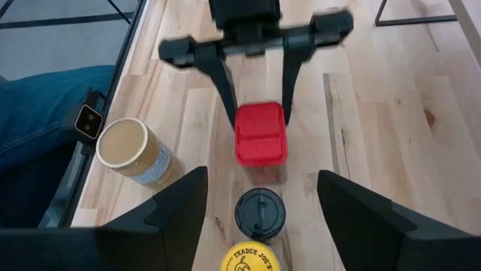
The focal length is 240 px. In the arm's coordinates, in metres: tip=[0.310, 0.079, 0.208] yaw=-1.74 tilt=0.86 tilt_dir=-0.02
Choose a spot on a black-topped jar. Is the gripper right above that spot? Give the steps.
Black-topped jar: pixel (259, 207)
Spot straight below the gripper: (276, 220)
Gap right in the picture: about -0.014 m
Gap up in the picture: about 0.011 m
Picture right, in the arm's axes = (cos(yaw), sin(yaw)) = (cos(-1.74), sin(-1.74)) = (-0.168, -0.986)
Picture up, in the arm's axes = (-sin(yaw), cos(yaw)) = (0.986, -0.168)
Move = gap right * picture right + gap up * picture up = -0.014 * (-0.168, -0.986) + 0.011 * (0.986, -0.168) = (0.013, 0.012) m
Target = tip + move = (0.310, 0.079) + (0.013, 0.012) = (0.323, 0.091) m
Distance to move = sqrt(0.013^2 + 0.012^2) = 0.018 m
Lined up (within 0.02 m)? 0.018 < 0.02, so yes
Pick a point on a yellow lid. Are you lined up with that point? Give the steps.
Yellow lid: pixel (249, 257)
Spot straight below the gripper: (276, 220)
Gap right in the picture: about -0.023 m
Gap up in the picture: about -0.028 m
Picture right, in the arm's axes = (cos(yaw), sin(yaw)) = (cos(-1.74), sin(-1.74)) = (-0.168, -0.986)
Picture up, in the arm's axes = (-sin(yaw), cos(yaw)) = (0.986, -0.168)
Move = gap right * picture right + gap up * picture up = -0.023 * (-0.168, -0.986) + (-0.028) * (0.986, -0.168) = (-0.024, 0.027) m
Target = tip + move = (0.310, 0.079) + (-0.024, 0.027) = (0.286, 0.106) m
Distance to move = sqrt((-0.024)^2 + 0.027^2) = 0.036 m
Lined up (within 0.02 m)? 0.036 >= 0.02, so no
